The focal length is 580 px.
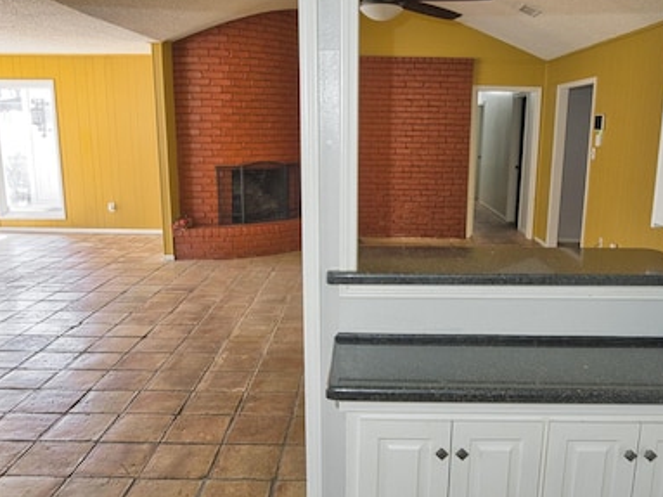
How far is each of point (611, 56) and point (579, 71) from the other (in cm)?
89

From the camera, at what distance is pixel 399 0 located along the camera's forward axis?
4.23 meters

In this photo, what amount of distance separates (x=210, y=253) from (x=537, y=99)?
4420 millimetres

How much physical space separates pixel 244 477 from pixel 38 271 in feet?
15.2

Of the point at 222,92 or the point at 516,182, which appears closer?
the point at 222,92

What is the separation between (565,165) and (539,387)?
17.9ft

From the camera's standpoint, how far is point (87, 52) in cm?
763

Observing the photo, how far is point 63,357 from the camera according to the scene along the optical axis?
13.1 ft

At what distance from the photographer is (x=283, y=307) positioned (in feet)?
16.5

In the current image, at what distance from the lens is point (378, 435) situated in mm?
1699

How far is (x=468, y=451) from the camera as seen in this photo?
1.68 m

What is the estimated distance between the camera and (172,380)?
3610 millimetres

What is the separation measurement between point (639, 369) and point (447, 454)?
671 millimetres

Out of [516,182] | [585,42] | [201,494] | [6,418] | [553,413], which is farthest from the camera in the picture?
[516,182]

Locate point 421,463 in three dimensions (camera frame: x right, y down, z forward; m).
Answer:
(0.27, 0.64, 1.70)

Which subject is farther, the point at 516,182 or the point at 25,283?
the point at 516,182

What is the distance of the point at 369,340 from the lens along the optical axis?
6.61 feet

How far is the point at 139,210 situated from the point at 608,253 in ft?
22.6

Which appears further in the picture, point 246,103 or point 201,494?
point 246,103

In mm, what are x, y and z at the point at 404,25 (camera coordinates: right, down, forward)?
(913, -2744, 7148)

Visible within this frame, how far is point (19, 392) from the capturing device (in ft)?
11.5

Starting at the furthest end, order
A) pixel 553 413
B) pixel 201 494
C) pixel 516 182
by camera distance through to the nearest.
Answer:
1. pixel 516 182
2. pixel 201 494
3. pixel 553 413

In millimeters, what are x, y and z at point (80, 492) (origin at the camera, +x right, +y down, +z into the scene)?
(-1052, 1034, 2535)
